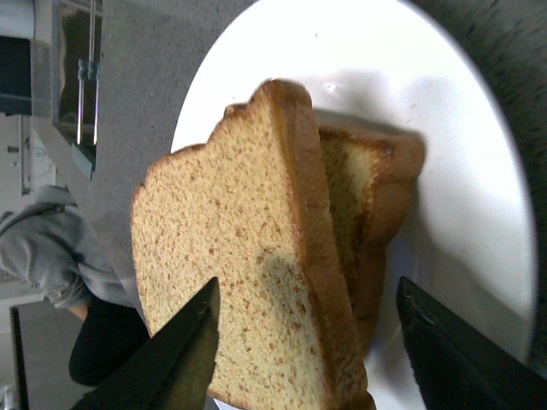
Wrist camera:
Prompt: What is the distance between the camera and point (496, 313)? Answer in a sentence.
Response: It's 9 centimeters away.

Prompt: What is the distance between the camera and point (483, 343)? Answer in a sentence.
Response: It's 7 centimeters away.

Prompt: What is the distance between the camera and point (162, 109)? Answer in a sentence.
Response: It's 34 centimeters away.

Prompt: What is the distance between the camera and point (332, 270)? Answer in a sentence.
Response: It's 10 centimeters away.

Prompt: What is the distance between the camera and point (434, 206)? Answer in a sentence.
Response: It's 11 centimeters away.

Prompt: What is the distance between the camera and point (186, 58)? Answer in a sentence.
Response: It's 29 centimeters away.

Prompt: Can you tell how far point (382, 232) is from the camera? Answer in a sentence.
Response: I'd estimate 11 centimeters.

